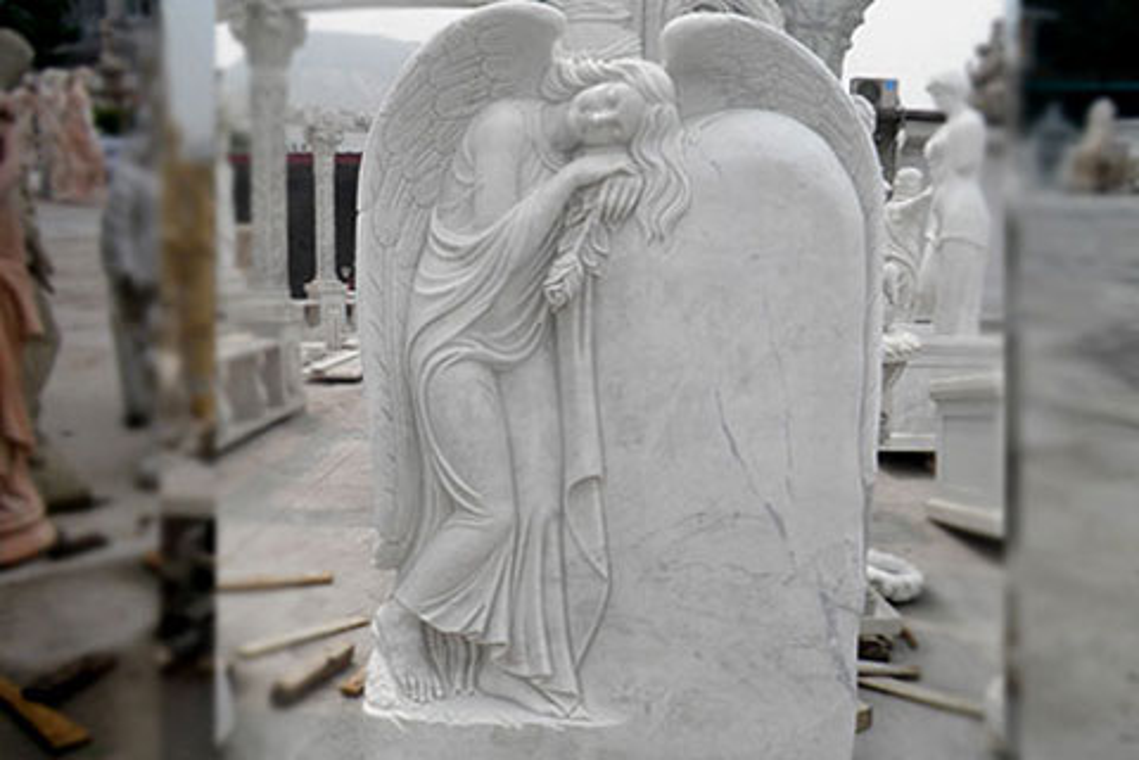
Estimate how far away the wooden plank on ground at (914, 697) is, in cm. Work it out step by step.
Endpoints: (859, 677), (985, 713)
True size ~ 33.9 cm
Size in the image = sqrt((985 - 859)**2 + (713 - 677)**2) = 131 px
Focal length ~ 880 px
Distance = focal length * true size / size in the image = 880 * 33.9 / 131 = 227.7 cm
